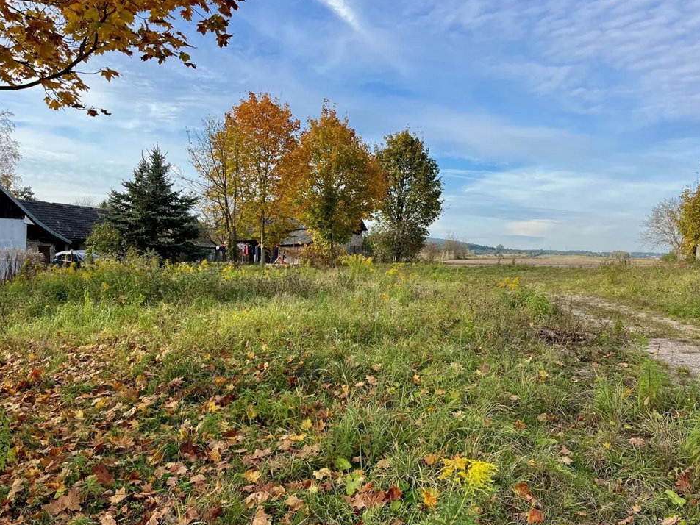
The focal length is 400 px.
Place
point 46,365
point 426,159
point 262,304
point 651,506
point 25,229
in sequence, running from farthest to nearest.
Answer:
point 426,159, point 25,229, point 262,304, point 46,365, point 651,506

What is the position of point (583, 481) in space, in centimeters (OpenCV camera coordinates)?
(151, 141, 259)

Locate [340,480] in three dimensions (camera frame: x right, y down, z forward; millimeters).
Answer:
(-62, 1462, 2692)

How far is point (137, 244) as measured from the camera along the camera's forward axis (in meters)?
22.7

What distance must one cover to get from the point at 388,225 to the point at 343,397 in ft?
89.6

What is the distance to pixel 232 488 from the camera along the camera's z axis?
267cm

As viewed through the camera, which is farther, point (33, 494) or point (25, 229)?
point (25, 229)

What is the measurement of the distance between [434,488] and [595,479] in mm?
1117

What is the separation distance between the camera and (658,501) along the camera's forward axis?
97.1 inches

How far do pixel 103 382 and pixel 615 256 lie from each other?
65.8 ft

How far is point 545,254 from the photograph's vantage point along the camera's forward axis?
43.4 meters

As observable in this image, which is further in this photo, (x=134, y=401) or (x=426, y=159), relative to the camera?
(x=426, y=159)

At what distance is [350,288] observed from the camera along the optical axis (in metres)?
8.47

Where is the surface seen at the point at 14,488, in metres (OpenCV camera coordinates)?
(-2.32, 1.56, 2.78)

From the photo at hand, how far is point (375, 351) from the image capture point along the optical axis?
4585 mm

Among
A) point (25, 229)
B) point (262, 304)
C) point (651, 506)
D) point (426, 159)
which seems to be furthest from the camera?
point (426, 159)

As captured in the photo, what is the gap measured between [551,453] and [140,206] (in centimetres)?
2450

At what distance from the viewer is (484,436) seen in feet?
10.0

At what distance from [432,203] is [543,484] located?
2928 cm

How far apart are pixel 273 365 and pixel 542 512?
271cm

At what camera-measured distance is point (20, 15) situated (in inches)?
149

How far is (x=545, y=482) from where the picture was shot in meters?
2.64

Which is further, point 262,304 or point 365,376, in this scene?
point 262,304
